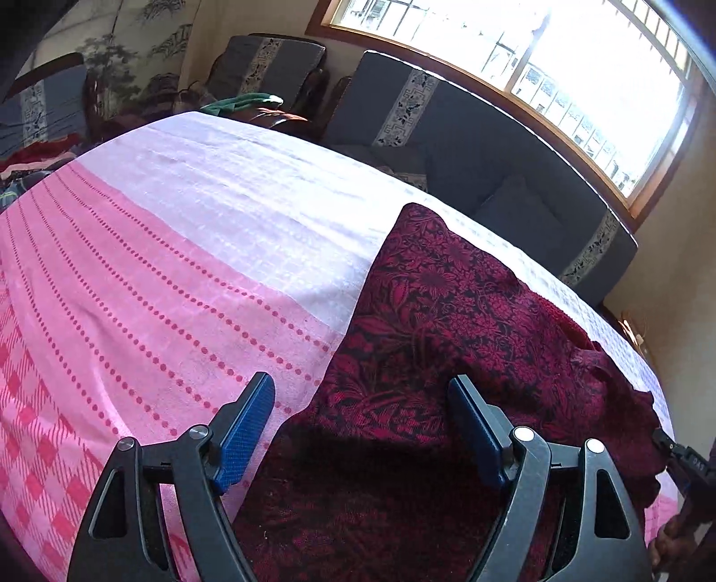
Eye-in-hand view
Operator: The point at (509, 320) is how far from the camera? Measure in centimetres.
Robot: 14.8 cm
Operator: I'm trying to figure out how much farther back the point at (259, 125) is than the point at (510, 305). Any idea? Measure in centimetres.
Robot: 53.2 cm
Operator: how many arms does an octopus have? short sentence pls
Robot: An octopus has eight arms.
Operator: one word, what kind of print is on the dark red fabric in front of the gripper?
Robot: Floral
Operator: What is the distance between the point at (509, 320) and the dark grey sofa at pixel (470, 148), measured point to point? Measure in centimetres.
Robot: 105.1 cm
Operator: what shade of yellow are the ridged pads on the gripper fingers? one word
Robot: Blue
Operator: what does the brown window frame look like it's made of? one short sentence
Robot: The window frame looks like it's made of wood.
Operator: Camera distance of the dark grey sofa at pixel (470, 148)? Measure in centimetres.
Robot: 91.4 cm
